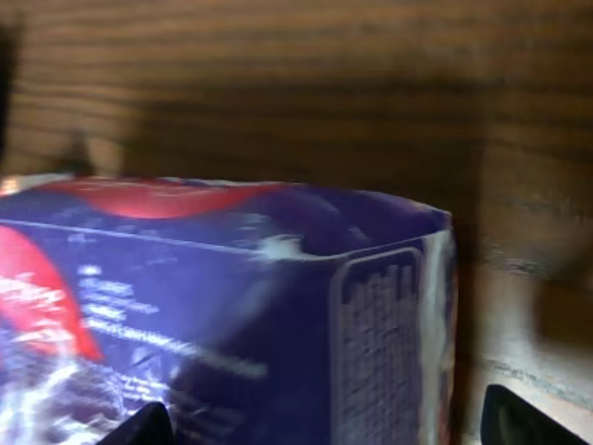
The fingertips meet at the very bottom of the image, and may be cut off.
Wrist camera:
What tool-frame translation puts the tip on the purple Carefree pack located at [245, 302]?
left by 1.1 cm; up by 3.3 cm; back by 0.4 cm
